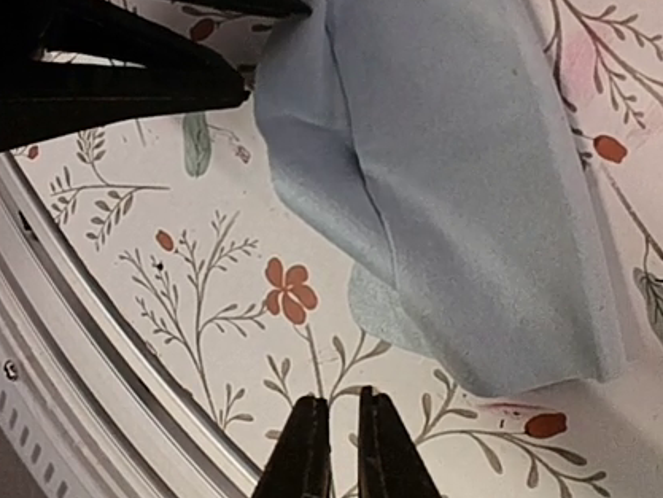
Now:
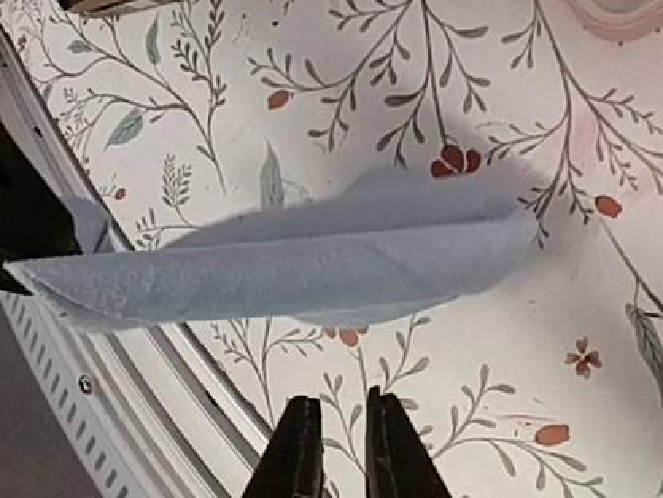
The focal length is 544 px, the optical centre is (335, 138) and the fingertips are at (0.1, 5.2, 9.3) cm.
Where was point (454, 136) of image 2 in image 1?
[417, 64]
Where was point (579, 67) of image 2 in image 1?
out of view
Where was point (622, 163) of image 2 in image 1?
[626, 95]
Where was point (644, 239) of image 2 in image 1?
[655, 189]
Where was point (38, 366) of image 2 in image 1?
out of view
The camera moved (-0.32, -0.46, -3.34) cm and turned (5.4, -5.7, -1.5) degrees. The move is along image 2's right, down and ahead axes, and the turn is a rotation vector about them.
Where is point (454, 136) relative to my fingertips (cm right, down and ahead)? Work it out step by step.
Match in image 1: (417, 64)
Lens distortion: too large to triangulate
Depth ≈ 17.0 cm
Right of the camera = (x - centre x) · depth / focal length = (454 - 335) · 17.0 / 544 = 3.7 cm
Down from the camera = (y - centre y) · depth / focal length = (136 - 138) · 17.0 / 544 = -0.1 cm
From the fingertips = (right, down, depth) - fingertips = (3.7, -0.1, 17.0) - (0.1, 5.2, 9.3) = (3.6, -5.3, 7.7) cm
Would closing now pinch that exact spot? no
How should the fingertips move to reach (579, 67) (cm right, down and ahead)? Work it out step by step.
Match in image 1: out of view, so can't triangulate
Depth ≈ 15.1 cm
Right of the camera ≈ 7.3 cm
Down from the camera ≈ -2.1 cm
From the fingertips = (right, down, depth) - fingertips = (7.3, -2.1, 15.1) - (0.1, 5.2, 9.3) = (7.2, -7.3, 5.8) cm
Would closing now pinch that exact spot? no
